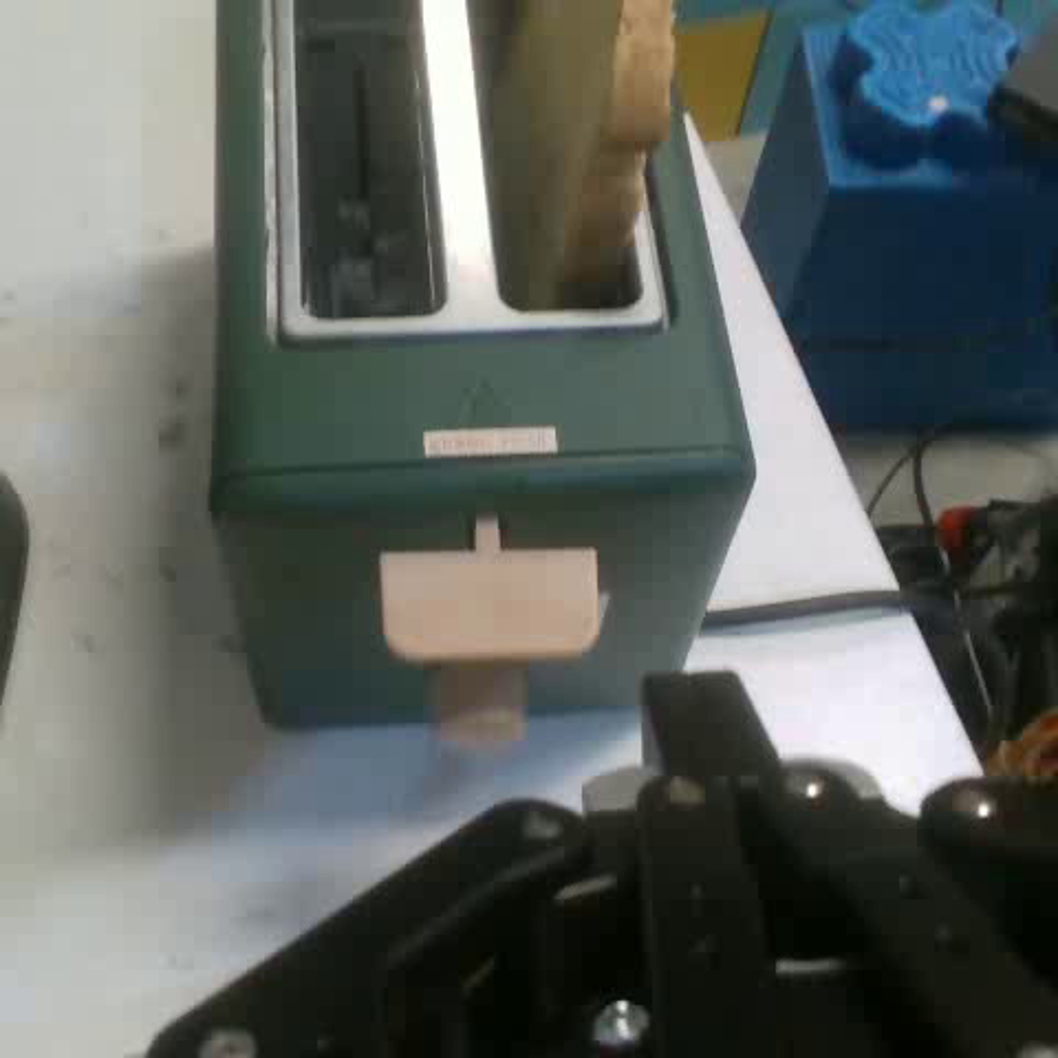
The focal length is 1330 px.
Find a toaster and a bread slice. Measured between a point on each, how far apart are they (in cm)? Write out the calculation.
Toaster: pixel (481, 441), depth ≈ 30.7 cm
Bread slice: pixel (589, 111), depth ≈ 32.6 cm
Offset across the image ≈ 8.6 cm
Depth offset = 32.6 - 30.7 = 1.9 cm
Total distance = √(offset across the image² + depth offset²) = √(8.6² + 1.9²) = 8.8 cm
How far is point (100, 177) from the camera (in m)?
0.552
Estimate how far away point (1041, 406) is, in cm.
116.9
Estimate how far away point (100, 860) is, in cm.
41.3
